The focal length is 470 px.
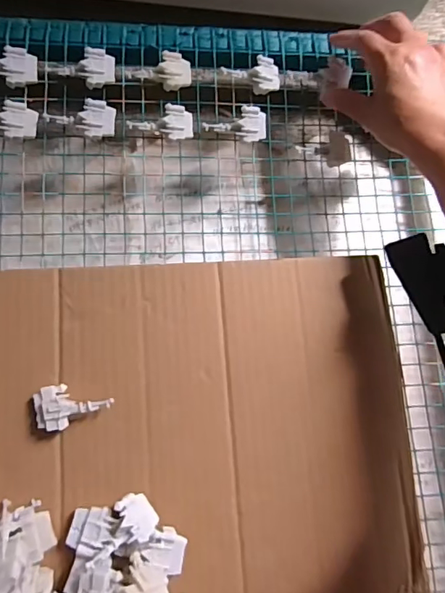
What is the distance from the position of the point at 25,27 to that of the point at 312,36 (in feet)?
0.821

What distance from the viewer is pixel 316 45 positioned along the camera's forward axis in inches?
16.24

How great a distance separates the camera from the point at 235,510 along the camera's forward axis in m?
0.354

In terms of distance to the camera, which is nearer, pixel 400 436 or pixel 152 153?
pixel 400 436

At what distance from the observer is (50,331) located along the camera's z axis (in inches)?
13.31

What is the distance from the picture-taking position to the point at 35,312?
0.336 meters

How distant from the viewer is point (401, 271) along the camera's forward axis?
348 millimetres

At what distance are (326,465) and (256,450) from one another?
0.052 metres

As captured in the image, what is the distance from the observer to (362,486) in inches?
14.56

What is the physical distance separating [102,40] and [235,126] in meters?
0.134

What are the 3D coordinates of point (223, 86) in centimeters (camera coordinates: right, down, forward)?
(0.0, -18.2, 39.2)

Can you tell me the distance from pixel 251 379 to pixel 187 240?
14.1cm

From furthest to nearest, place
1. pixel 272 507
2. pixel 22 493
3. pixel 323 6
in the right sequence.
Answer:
pixel 323 6
pixel 272 507
pixel 22 493

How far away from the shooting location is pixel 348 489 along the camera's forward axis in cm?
36.8

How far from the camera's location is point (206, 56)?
0.388m

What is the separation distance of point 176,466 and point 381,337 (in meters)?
0.183

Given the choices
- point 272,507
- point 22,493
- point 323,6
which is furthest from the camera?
point 323,6

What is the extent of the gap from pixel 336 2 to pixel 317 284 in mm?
264

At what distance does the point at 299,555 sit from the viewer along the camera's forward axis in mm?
360

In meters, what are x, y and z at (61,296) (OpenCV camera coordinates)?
(-0.120, -0.001, 0.343)

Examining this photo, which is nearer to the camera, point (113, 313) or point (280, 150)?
point (113, 313)

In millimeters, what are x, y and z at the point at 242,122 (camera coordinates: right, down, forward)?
(15, -144, 377)

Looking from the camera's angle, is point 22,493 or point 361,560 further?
point 361,560
